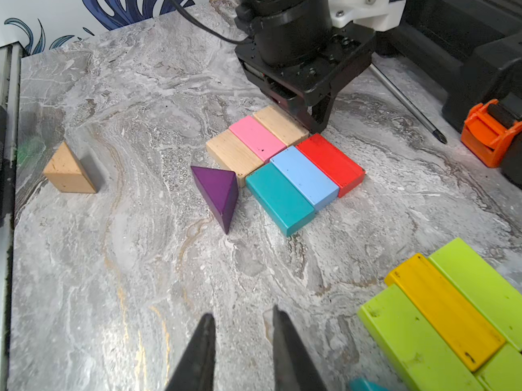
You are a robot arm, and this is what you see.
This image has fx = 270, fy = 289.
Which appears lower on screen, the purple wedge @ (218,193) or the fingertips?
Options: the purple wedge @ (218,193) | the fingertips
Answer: the fingertips
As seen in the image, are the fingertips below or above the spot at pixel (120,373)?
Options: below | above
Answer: above
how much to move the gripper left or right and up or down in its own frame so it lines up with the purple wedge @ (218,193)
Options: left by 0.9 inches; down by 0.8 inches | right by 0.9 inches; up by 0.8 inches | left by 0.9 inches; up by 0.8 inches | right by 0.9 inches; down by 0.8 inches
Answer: left by 0.9 inches; down by 0.8 inches
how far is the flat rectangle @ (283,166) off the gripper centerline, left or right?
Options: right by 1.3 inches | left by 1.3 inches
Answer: right by 1.3 inches
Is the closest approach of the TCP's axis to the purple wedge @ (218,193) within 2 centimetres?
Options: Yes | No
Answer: No
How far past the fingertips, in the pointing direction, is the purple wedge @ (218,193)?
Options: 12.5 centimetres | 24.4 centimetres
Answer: 12.5 centimetres
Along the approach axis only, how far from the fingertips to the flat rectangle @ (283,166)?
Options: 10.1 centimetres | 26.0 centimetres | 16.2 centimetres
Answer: 16.2 centimetres
